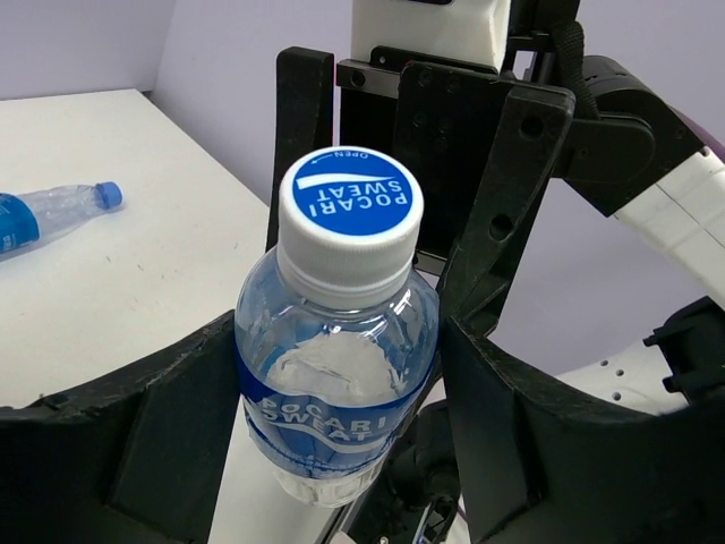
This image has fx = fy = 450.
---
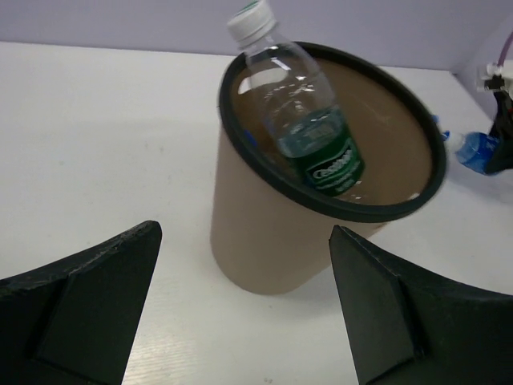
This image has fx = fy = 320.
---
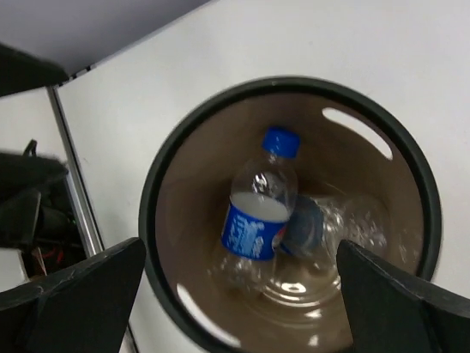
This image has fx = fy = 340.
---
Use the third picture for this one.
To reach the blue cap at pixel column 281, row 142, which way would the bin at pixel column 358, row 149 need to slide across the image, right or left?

Left.

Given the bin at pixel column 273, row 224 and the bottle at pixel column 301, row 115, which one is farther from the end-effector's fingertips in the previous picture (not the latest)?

The bottle.

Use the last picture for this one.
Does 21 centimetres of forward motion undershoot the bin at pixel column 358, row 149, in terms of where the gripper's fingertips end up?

Nope.

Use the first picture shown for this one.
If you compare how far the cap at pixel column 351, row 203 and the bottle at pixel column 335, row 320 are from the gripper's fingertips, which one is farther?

The cap.

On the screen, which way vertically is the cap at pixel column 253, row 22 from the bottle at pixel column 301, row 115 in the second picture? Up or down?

Up.

